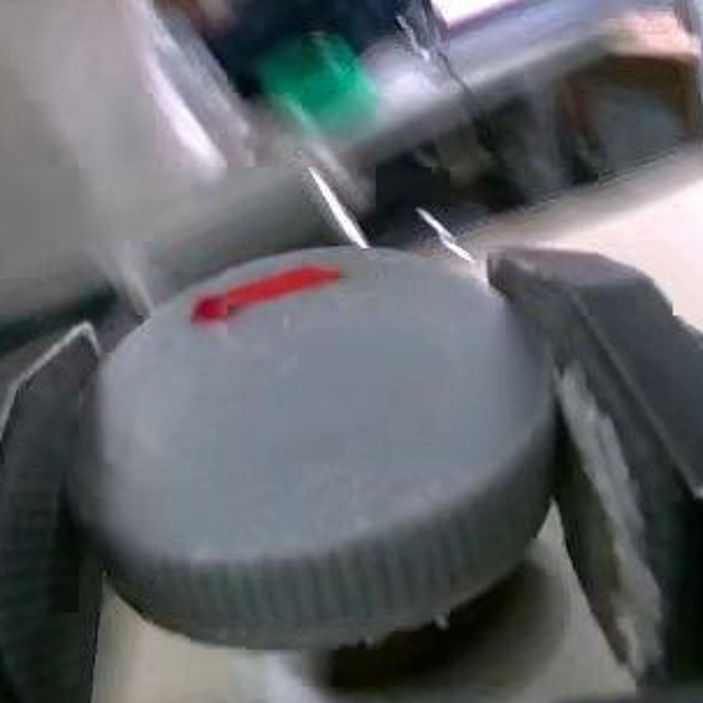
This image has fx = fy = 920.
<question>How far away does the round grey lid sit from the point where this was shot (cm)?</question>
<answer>8</answer>
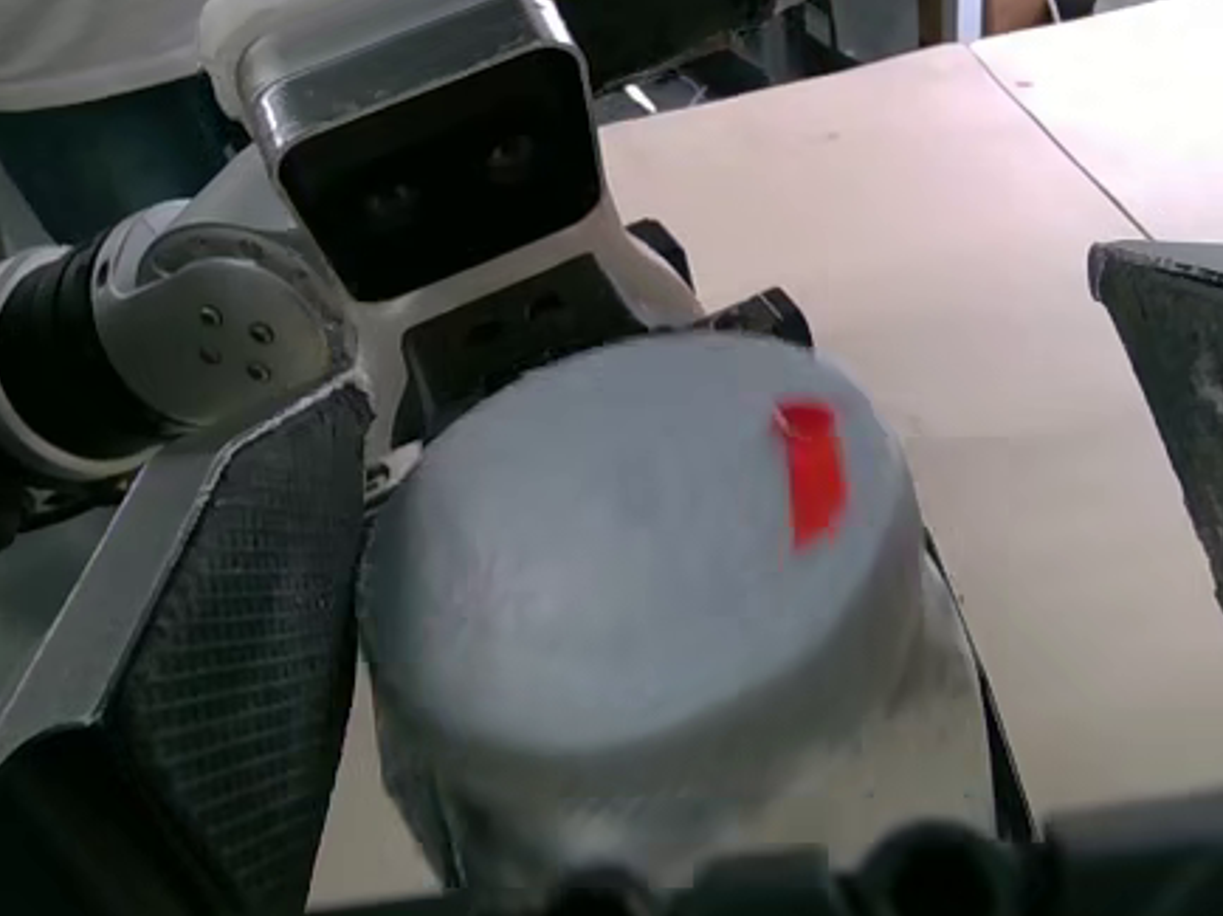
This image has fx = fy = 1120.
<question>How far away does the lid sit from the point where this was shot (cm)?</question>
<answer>8</answer>
